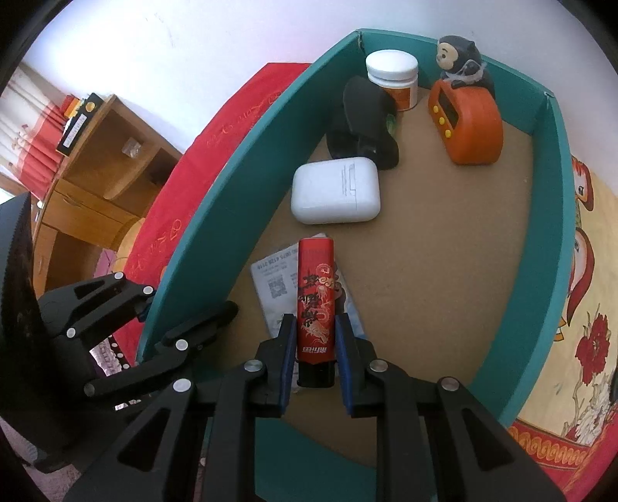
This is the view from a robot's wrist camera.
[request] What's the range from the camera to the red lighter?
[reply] 11.0 centimetres
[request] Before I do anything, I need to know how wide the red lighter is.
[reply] 1.7 centimetres
